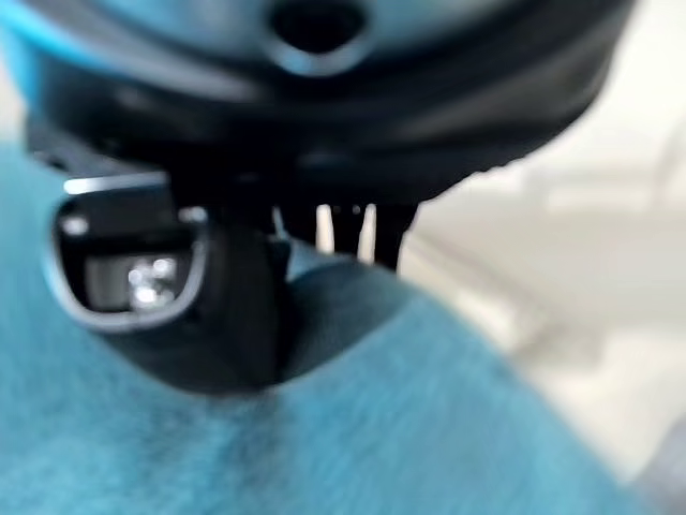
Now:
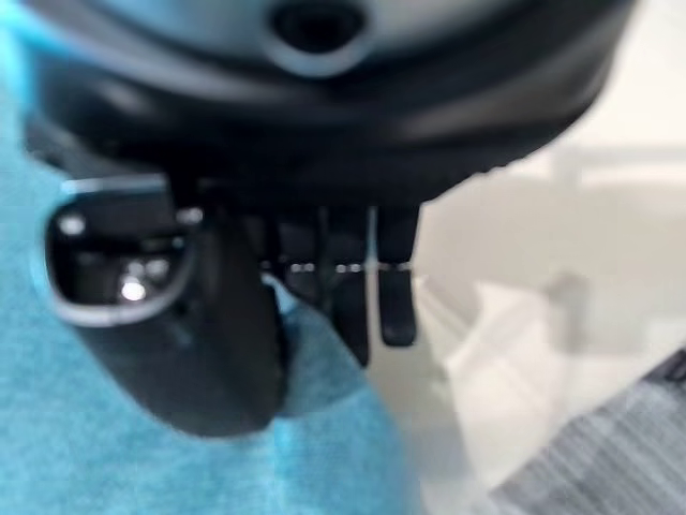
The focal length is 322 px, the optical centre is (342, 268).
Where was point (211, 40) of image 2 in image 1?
on the gripper
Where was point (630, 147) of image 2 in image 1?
out of view
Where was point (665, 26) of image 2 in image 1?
out of view
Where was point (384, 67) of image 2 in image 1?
on the gripper
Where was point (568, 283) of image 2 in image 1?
[662, 269]
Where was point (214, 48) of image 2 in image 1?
on the gripper
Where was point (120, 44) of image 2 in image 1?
on the gripper
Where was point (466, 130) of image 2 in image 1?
on the gripper
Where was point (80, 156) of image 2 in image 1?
on the gripper
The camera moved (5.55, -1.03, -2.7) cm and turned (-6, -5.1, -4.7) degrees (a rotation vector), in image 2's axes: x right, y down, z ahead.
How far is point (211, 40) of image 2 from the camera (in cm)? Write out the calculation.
Match in image 1: it moves with the camera, so can't triangulate
Estimated depth ≈ 4.1 cm
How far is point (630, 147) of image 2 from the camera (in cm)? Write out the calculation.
Match in image 1: out of view, so can't triangulate
Estimated depth ≈ 16.7 cm
